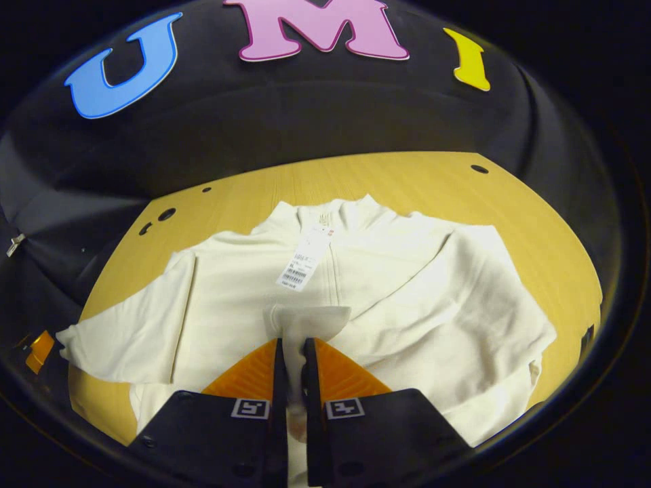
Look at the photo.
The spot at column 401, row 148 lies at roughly fifty-five centimetres from the camera.
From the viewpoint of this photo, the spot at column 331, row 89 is thirty-six centimetres away.
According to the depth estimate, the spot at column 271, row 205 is forty centimetres from the camera.
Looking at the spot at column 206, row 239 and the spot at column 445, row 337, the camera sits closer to the spot at column 445, row 337.
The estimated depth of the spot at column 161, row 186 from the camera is forty-six centimetres.
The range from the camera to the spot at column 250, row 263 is twenty-eight centimetres.
